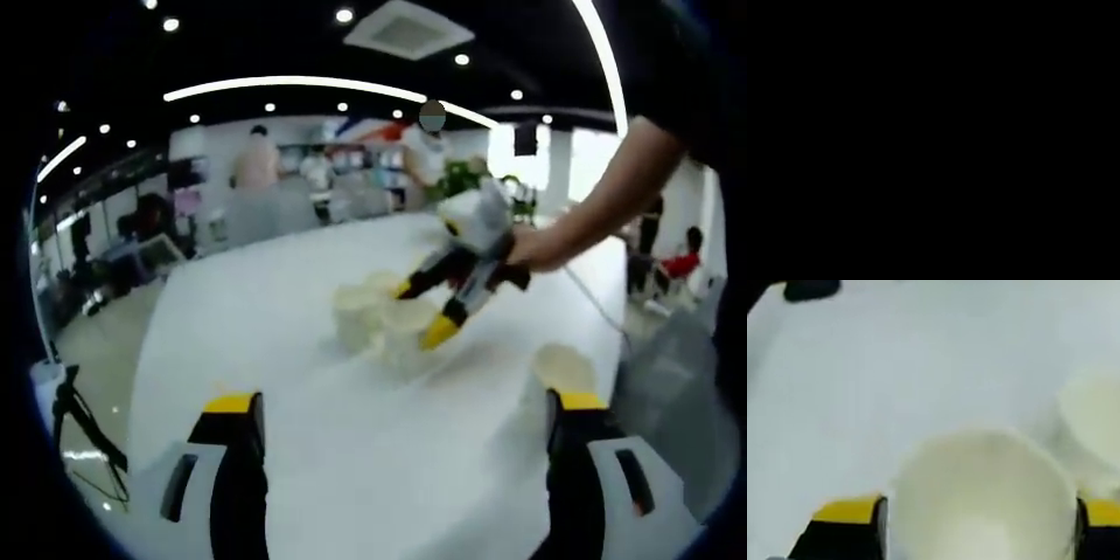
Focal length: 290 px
Tell me which of pixel 1098,292 and pixel 1085,459 sits nearer to the lens.
pixel 1085,459
From this vantage point, how far off is pixel 1044,511 in centimetres?
10.5 centimetres
What is the depth value of pixel 916,510 in centimetres?
10.8 centimetres
From where the camera stands, is pixel 1040,417 or pixel 788,503 closer?
pixel 788,503
Guess how far pixel 825,361 is from the lens. [centimetres]
29.5 centimetres
Q: distance between pixel 1085,459 and pixel 825,361 in centimetres?
26.5 centimetres
